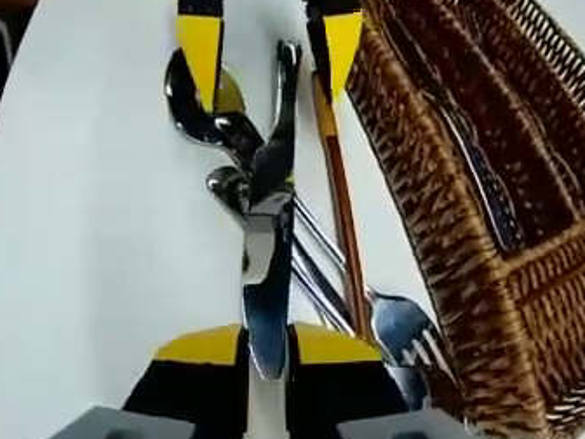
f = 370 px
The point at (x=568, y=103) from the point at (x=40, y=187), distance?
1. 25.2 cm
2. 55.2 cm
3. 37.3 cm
3.
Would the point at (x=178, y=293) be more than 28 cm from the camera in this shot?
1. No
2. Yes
1.
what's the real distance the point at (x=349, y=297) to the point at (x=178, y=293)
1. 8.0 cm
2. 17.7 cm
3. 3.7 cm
1.
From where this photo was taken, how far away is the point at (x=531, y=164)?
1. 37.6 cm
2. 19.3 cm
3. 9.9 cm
2.
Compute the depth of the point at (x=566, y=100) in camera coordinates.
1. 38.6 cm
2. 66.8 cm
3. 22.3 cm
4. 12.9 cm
3.
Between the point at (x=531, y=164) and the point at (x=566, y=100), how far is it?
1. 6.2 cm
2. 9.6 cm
2.
